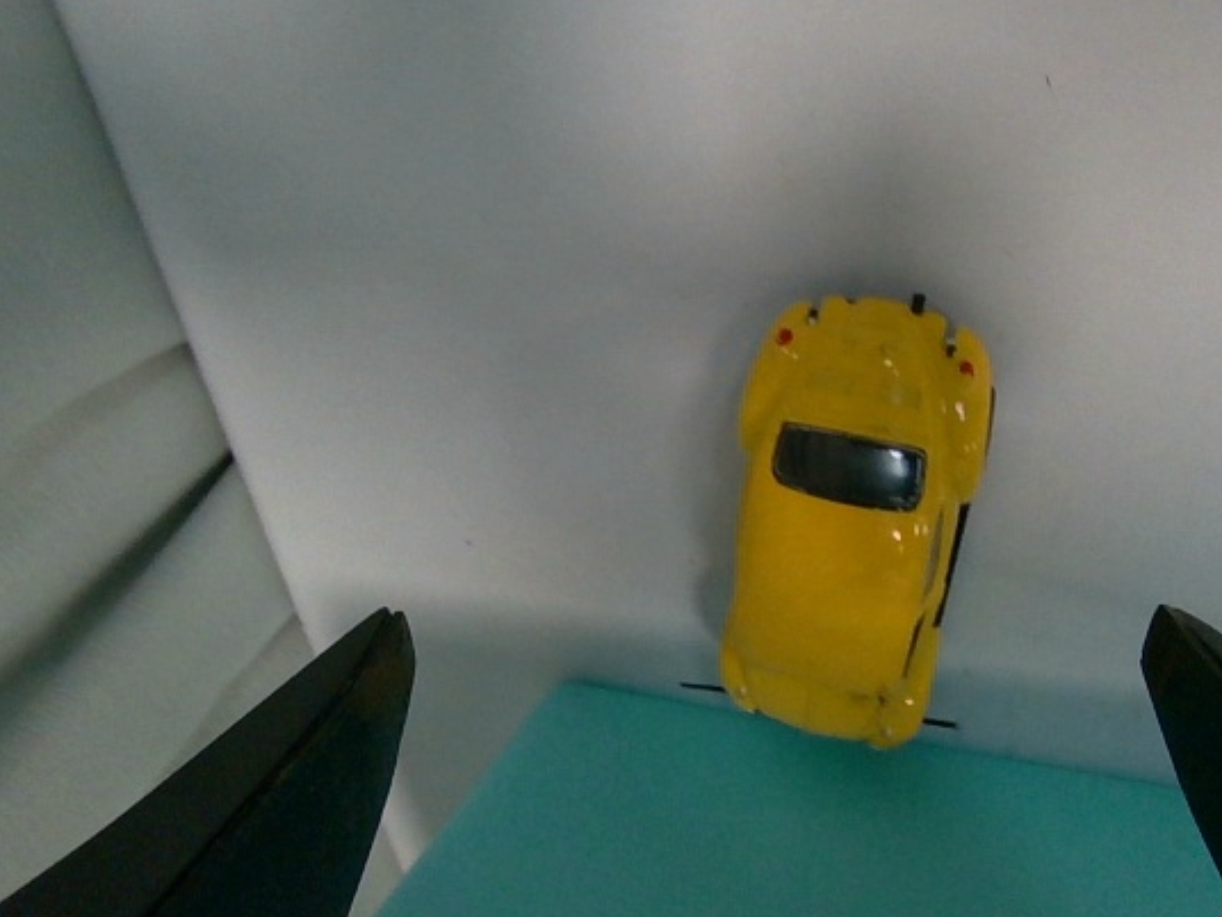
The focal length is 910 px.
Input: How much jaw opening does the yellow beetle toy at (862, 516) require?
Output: Looks like 0.041 m.
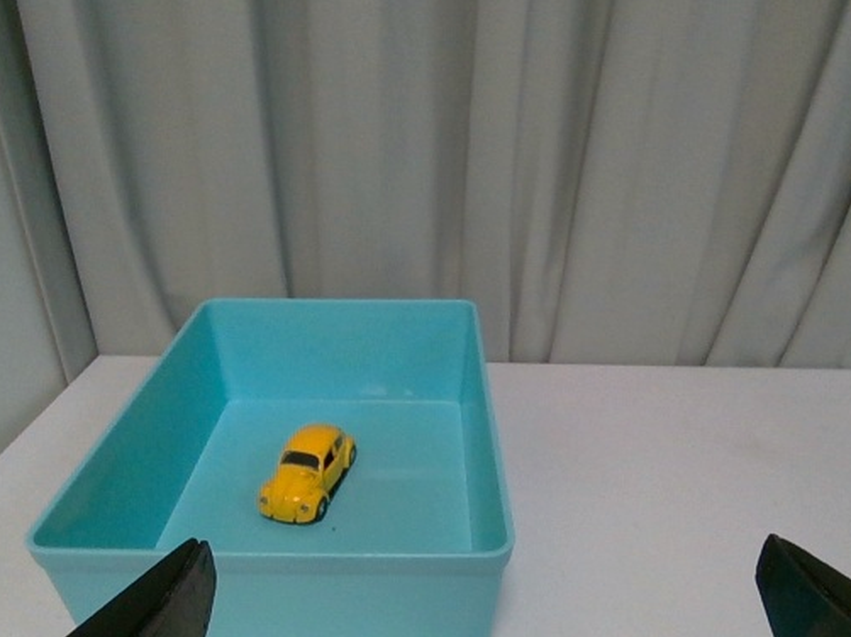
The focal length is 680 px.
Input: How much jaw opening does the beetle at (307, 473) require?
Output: Looks like 0.042 m.
